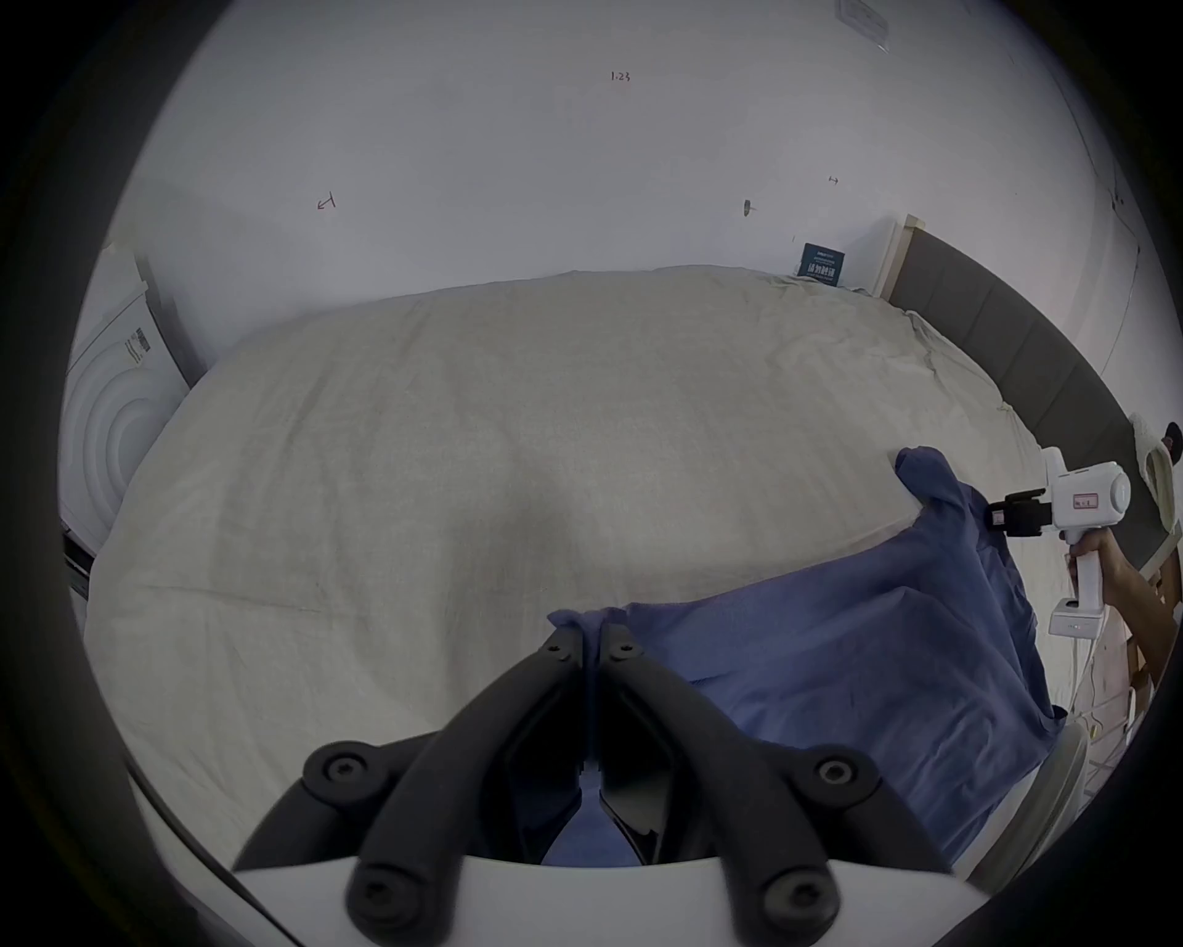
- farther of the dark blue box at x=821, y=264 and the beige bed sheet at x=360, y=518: The dark blue box
